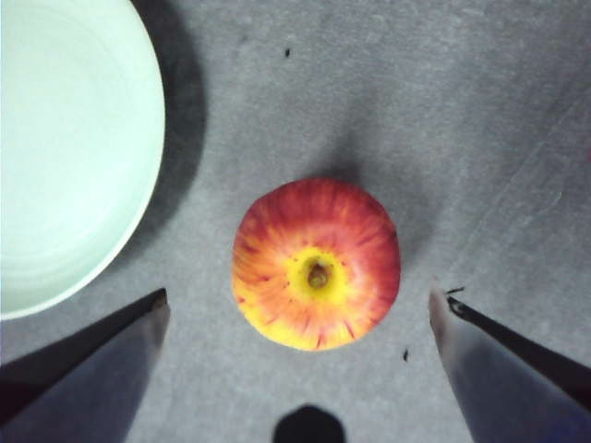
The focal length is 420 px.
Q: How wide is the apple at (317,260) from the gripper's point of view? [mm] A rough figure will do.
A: Around 65 millimeters.
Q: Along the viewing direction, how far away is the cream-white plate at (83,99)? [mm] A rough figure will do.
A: Around 227 millimeters.
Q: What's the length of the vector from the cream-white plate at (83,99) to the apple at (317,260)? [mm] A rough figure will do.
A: Around 165 millimeters.
